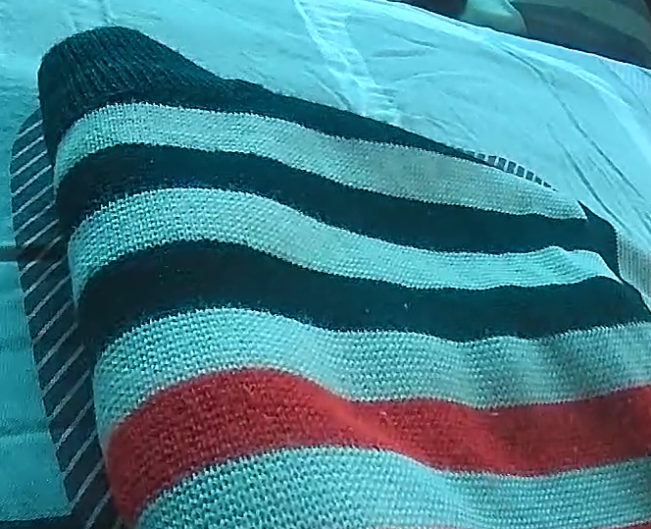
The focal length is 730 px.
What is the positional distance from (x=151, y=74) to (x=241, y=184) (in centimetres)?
4.4

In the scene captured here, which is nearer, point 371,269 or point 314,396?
point 314,396

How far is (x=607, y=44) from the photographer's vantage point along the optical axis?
135.8 centimetres

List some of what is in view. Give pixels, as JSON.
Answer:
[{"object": "striped knit", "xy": [377, 388]}]

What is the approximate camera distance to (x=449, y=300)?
0.169 meters

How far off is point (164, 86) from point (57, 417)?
8.3 centimetres

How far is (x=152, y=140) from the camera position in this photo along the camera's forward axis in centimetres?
16.3

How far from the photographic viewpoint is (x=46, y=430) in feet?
0.512

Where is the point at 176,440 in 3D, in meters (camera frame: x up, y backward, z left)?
(-0.029, -0.118, 0.025)

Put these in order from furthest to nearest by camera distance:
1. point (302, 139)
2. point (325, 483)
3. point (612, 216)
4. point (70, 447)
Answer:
point (612, 216)
point (302, 139)
point (70, 447)
point (325, 483)

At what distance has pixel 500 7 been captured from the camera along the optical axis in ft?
4.176

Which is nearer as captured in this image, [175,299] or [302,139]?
[175,299]

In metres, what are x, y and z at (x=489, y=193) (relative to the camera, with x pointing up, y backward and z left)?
(0.022, -0.214, -0.048)

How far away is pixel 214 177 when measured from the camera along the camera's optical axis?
16.0 cm

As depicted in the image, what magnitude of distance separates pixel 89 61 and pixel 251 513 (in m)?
0.130

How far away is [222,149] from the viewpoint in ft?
0.548

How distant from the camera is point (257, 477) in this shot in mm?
111

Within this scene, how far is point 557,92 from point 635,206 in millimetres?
97
